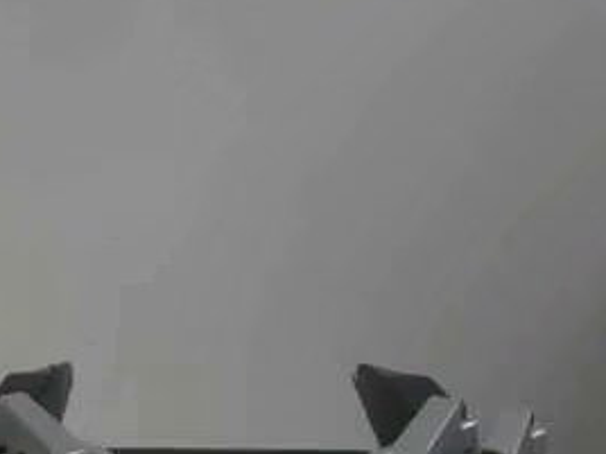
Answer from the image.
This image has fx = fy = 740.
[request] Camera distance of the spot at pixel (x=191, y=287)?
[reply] Approximately 54.4 cm.
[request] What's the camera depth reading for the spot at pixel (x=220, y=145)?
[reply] Approximately 52.6 cm.
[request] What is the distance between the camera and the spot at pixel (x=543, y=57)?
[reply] Approximately 53.5 cm.
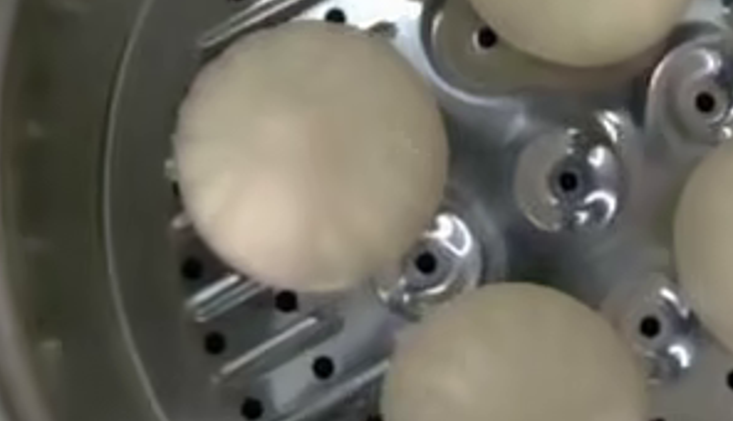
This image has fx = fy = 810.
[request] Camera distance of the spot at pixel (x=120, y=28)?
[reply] Approximately 24.8 cm.
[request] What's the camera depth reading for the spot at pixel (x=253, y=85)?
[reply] Approximately 21.6 cm.
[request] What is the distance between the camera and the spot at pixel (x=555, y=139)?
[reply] Approximately 24.5 cm.
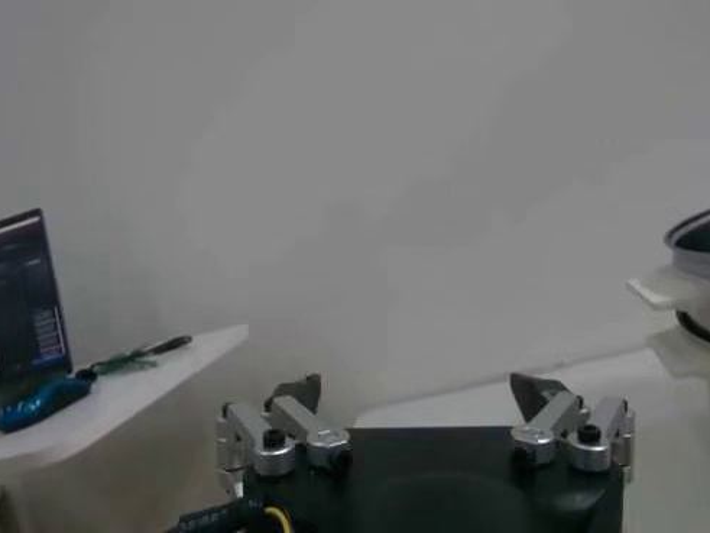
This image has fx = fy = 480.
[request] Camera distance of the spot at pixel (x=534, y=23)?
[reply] Approximately 64.8 cm.
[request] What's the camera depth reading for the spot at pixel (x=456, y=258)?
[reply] Approximately 72.6 cm.
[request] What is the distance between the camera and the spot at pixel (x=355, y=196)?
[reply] Approximately 74.7 cm.
